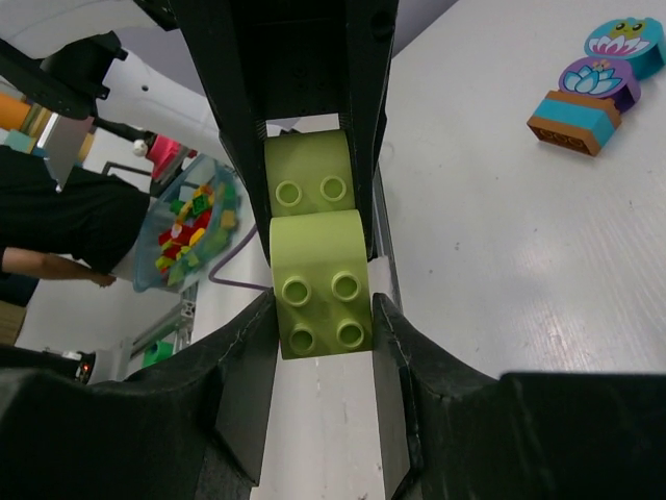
to bring the purple lego at column 593, row 77 to the lime green curved brick at column 317, row 249, closer to camera or farther from camera?
=> closer
Would the lime green curved brick at column 317, row 249 be narrow enough to fit between fingers spread 2.2 inches apart?
=> yes
In image coordinates, is the lime green curved brick at column 317, row 249 located right or left of the purple lego at column 593, row 77?
=> left
Say whether the purple lego at column 593, row 77 appears up or down from the lime green curved brick at column 317, row 249 in the image.
=> up
